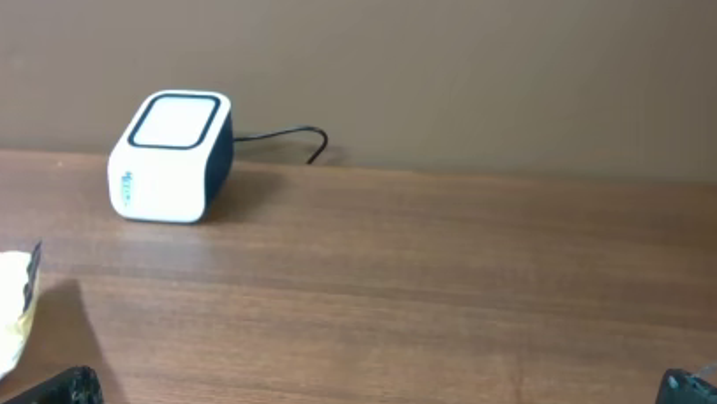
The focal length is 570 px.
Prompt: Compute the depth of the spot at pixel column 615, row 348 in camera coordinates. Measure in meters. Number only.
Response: 0.377

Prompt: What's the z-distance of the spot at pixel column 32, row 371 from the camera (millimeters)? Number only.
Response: 360

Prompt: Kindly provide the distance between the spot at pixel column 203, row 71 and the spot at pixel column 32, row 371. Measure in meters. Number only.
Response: 0.355

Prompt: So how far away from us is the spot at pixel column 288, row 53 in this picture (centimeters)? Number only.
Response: 59.4

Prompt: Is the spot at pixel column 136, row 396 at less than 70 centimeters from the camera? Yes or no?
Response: yes

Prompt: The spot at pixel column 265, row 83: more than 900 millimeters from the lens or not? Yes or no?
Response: no

